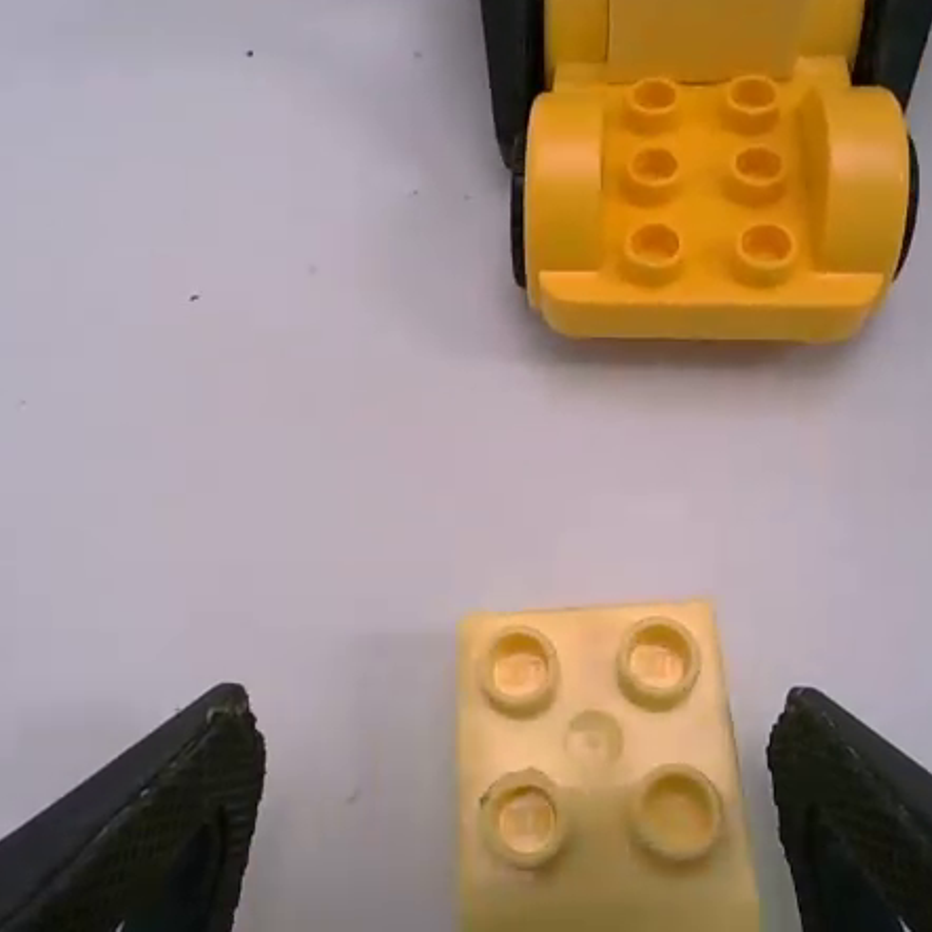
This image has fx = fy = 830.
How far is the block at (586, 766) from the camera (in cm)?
9.3
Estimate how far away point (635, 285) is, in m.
0.125
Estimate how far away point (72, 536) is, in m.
0.136
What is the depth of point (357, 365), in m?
0.147
